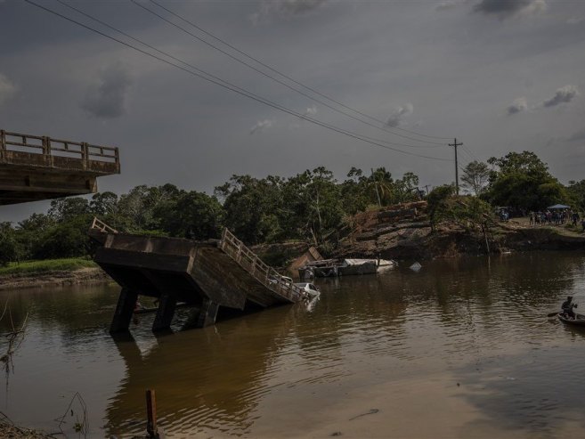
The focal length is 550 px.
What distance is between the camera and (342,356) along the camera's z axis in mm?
21264

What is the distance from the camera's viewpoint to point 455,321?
87.5 feet

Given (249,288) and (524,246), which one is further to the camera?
(524,246)

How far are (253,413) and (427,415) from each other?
486 cm

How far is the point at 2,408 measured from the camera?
1799cm

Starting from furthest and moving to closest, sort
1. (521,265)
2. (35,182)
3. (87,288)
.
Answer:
(87,288) > (521,265) > (35,182)

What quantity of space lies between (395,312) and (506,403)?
15971 millimetres

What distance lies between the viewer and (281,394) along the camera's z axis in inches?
683

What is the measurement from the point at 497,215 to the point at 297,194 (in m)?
27.8

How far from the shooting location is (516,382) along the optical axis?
54.0 feet

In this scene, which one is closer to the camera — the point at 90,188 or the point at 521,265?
the point at 90,188

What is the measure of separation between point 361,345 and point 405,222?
2143 inches

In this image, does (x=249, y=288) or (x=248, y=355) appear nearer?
(x=248, y=355)

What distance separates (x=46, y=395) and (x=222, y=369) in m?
6.16

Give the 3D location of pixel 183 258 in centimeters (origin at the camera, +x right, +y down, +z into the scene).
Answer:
(-497, 180, 2529)

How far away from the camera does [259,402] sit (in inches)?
660

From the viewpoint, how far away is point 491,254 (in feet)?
221

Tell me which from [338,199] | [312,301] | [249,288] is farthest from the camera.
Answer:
[338,199]

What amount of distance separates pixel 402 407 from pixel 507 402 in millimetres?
2798

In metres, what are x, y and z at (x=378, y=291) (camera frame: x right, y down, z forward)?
(6.49, 5.42, 41.49)

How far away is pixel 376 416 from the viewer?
576 inches

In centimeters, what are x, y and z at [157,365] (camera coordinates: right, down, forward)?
(-548, 592, 2239)

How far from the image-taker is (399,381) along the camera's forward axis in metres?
17.4
